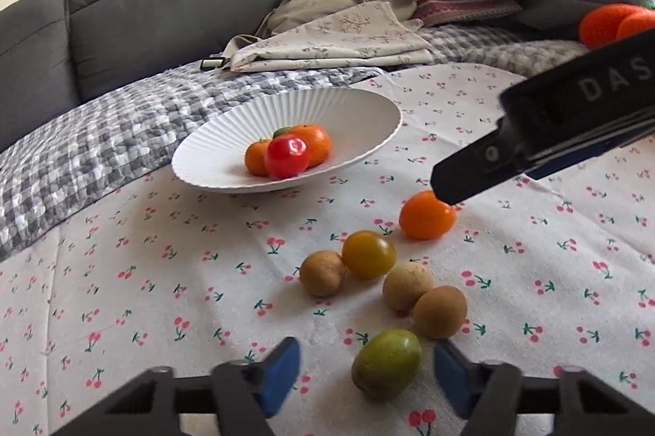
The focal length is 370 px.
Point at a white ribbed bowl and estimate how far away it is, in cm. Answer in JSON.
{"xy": [360, 119], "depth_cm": 34.5}
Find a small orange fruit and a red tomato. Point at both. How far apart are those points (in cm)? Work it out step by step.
Small orange fruit: pixel (425, 218), depth ≈ 23.2 cm
Red tomato: pixel (285, 155), depth ≈ 27.1 cm
Offset in the image plane ≈ 11.3 cm
Depth offset = 27.1 - 23.2 = 3.9 cm
Total distance = √(offset in the image plane² + depth offset²) = √(11.3² + 3.9²) = 12.0 cm
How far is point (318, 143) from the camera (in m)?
0.306
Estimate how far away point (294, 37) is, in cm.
57.1
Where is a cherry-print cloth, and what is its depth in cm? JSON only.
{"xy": [574, 266], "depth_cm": 20.8}
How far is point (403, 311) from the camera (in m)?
0.198
